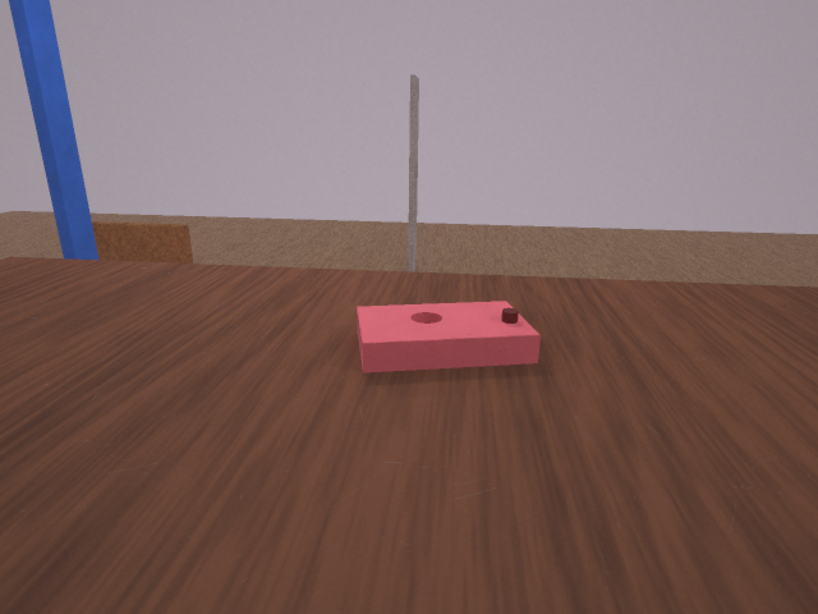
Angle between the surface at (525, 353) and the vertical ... 0 deg
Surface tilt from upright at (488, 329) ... 90 deg
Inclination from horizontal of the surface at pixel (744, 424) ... 0 deg
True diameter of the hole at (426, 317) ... 2.5 centimeters
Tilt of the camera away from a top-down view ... 71 deg
